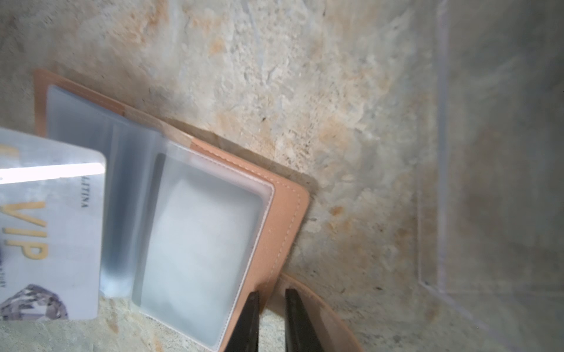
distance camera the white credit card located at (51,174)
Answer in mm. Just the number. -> 76
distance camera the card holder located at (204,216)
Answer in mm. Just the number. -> 99
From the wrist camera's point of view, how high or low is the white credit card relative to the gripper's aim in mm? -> 58 up
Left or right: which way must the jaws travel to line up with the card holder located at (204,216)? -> left
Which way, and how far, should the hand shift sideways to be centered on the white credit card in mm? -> 87 left
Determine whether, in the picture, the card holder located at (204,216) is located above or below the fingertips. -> above
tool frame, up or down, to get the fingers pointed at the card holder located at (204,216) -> up
